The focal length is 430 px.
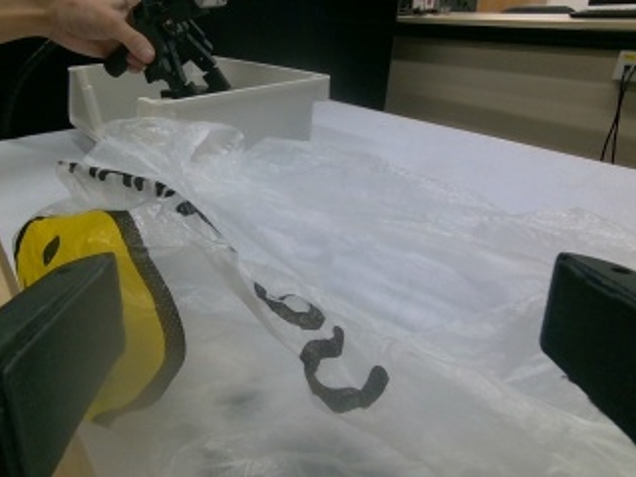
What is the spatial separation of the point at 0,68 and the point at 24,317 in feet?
4.079

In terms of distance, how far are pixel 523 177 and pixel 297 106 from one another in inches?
8.91

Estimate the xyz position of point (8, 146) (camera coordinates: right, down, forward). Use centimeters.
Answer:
(-38.0, -11.4, 50.6)

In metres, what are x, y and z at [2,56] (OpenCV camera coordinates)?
(-0.747, -0.432, 0.971)

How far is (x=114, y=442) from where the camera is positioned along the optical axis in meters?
0.165

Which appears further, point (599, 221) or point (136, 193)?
point (599, 221)

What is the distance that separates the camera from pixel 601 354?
0.081 meters

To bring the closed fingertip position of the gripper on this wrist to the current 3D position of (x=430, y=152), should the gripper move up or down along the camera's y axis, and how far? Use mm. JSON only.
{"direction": "up", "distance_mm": 101}

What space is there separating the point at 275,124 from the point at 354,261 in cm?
20.3

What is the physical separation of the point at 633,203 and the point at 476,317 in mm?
224

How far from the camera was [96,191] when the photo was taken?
0.187m

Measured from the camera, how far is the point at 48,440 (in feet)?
0.194

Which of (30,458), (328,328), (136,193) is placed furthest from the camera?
(136,193)

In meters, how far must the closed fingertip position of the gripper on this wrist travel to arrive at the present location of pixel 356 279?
0.157

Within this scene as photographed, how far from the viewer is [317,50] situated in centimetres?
125.8

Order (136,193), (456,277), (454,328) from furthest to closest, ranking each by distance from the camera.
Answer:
1. (456,277)
2. (454,328)
3. (136,193)

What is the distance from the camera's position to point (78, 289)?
0.229ft

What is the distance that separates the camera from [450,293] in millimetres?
255

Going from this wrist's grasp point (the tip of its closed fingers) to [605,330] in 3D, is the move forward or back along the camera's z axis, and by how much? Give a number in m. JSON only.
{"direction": "back", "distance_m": 0.033}

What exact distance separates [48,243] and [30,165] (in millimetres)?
375

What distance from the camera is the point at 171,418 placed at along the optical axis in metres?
0.176

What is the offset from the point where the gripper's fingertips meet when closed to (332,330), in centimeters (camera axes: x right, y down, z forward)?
(0.2, 2.0, 1.3)

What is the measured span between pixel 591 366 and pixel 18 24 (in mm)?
556

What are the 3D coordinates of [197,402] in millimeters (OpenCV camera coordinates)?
(-52, 70, 182)

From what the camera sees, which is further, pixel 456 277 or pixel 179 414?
pixel 456 277

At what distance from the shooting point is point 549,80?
1.384m

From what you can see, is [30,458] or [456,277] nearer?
[30,458]
